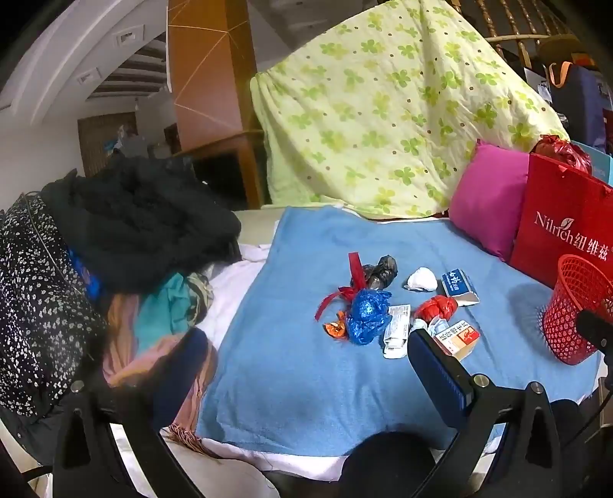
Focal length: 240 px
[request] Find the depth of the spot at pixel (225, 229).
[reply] Looks like 29.3 inches.
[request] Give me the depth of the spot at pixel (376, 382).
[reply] Depth: 12.4 inches.
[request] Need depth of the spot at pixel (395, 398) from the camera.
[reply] Somewhere near 11.2 inches.
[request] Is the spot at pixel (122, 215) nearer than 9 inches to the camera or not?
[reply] Nope.
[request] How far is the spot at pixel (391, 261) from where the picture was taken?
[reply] 20.1 inches from the camera.
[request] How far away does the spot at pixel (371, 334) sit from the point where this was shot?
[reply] That's 13.9 inches.
